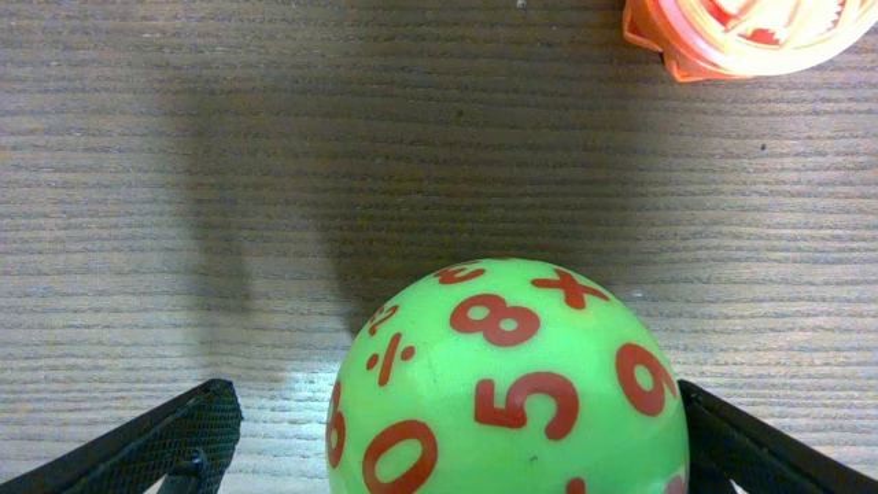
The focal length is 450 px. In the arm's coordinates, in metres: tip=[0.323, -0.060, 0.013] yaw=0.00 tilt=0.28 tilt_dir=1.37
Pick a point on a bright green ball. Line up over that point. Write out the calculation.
Bright green ball: pixel (508, 384)
Where the gripper would land: (434, 356)
Gap right in the image: about 0.009 m
Gap up in the image: about 0.018 m, after correcting for the viewing angle (in raw pixels, the point is below the landing spot)
Image right, in the arm's axes = (cos(yaw), sin(yaw)) = (cos(0.00), sin(0.00)) = (1.000, 0.000)
Image up, in the arm's axes = (-sin(yaw), cos(yaw)) = (0.000, 1.000)
Move = gap right * image right + gap up * image up = 0.009 * (1.000, 0.000) + 0.018 * (0.000, 1.000) = (0.009, 0.018) m
Target = tip + move = (0.323, -0.060) + (0.009, 0.018) = (0.332, -0.042) m
Length of the move = sqrt(0.009^2 + 0.018^2) = 0.02012 m
Lined up already (within 0.02 m)? 0.02012 >= 0.02, so no
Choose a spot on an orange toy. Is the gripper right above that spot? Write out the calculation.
Orange toy: pixel (734, 32)
Where the gripper would land: (434, 356)
Gap right in the image: about 0.056 m
Gap up in the image: about 0.076 m
Image right, in the arm's axes = (cos(yaw), sin(yaw)) = (cos(0.00), sin(0.00)) = (1.000, 0.000)
Image up, in the arm's axes = (-sin(yaw), cos(yaw)) = (0.000, 1.000)
Move = gap right * image right + gap up * image up = 0.056 * (1.000, 0.000) + 0.076 * (0.000, 1.000) = (0.056, 0.076) m
Target = tip + move = (0.323, -0.060) + (0.056, 0.076) = (0.379, 0.016) m
Length of the move = sqrt(0.056^2 + 0.076^2) = 0.094 m
Lined up (within 0.02 m)? 0.094 >= 0.02, so no
